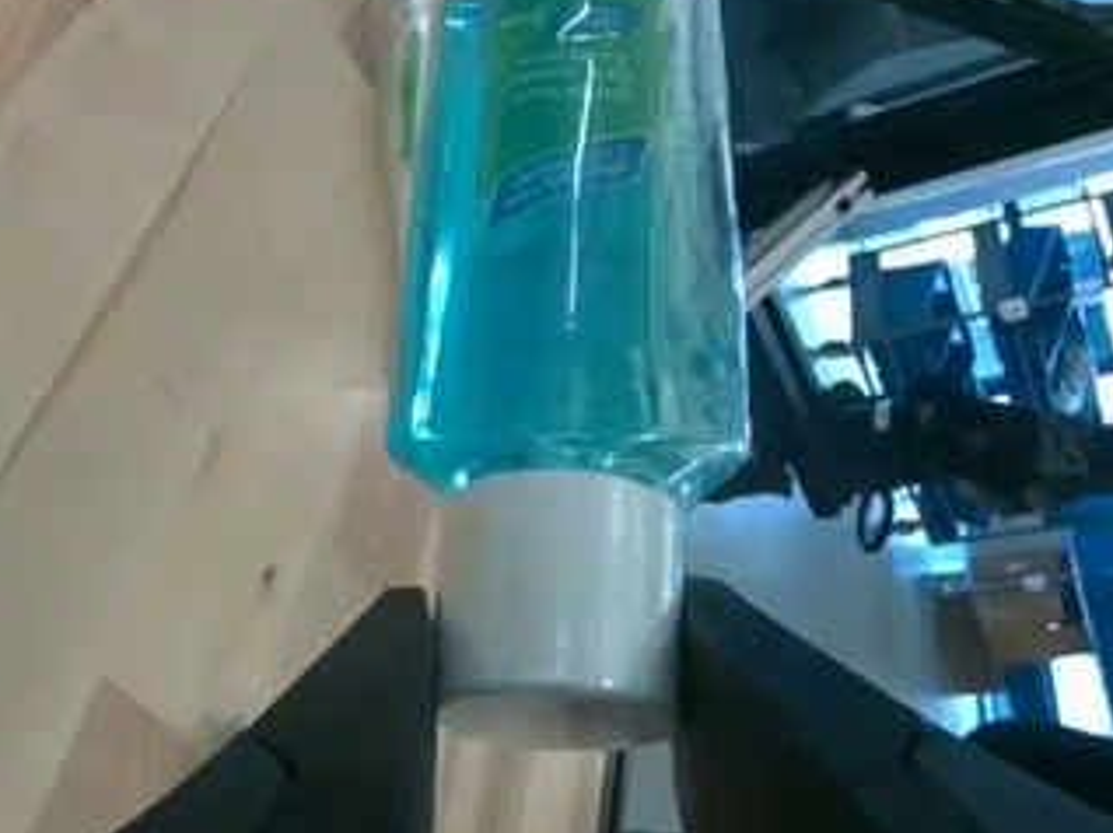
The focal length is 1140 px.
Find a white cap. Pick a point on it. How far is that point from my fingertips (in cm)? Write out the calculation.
Where the fingertips would meet: pixel (557, 619), depth: about 11.0 cm
White cap: pixel (565, 537), depth: about 9.7 cm
Ahead = object depth - fingertip depth = 9.7 - 11.0 = -1.3 cm
Right of the fingertips: about 0.0 cm
Down from the fingertips: about -0.9 cm
Straight-line distance = sqrt(ahead^2 + right^2 + down^2) = sqrt((-1.3)^2 + 0.0^2 + (-0.9)^2) = 1.6 cm
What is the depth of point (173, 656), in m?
0.253
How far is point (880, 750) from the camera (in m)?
0.071
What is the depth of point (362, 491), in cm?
33.1
